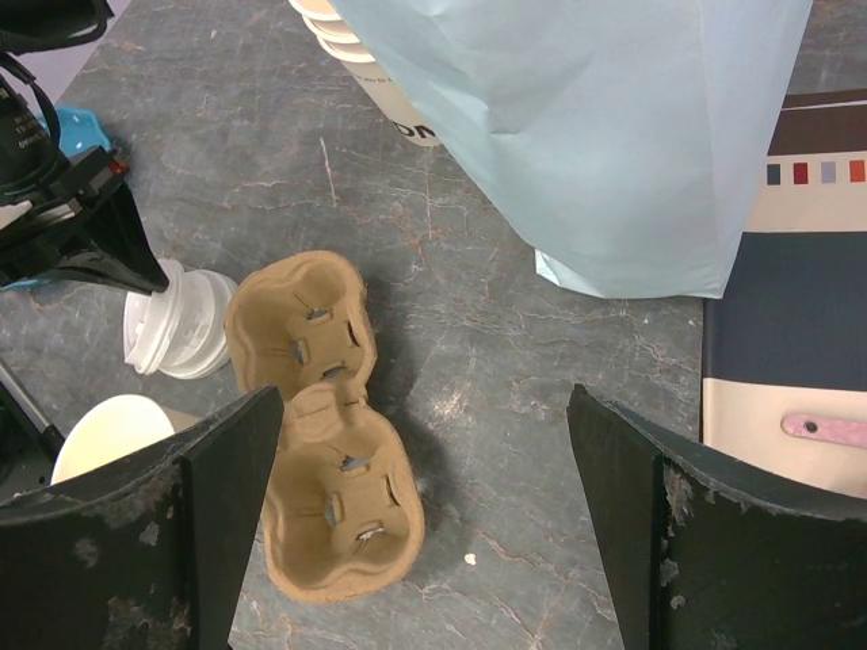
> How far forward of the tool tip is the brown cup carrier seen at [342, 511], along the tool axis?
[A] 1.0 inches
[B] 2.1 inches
B
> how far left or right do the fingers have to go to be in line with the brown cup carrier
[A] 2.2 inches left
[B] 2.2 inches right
A
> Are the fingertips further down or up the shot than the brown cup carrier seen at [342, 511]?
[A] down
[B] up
B
